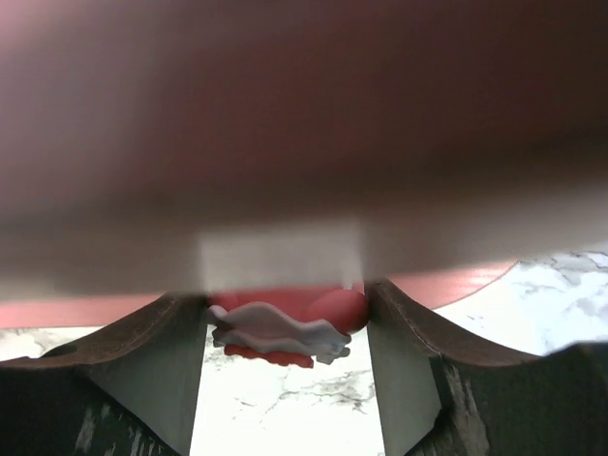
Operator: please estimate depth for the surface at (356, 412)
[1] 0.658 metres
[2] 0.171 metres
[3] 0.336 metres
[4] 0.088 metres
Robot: 3
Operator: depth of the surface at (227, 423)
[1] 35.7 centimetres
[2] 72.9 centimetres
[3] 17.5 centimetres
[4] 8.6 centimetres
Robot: 1
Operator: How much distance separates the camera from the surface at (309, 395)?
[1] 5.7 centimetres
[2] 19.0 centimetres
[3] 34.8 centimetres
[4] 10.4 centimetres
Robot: 3
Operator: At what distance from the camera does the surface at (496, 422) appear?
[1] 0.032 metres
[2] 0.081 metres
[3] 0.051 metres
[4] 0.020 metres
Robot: 3
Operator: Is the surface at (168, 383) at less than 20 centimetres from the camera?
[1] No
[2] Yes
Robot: 2
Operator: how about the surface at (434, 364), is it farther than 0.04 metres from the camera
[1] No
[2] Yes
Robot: 2
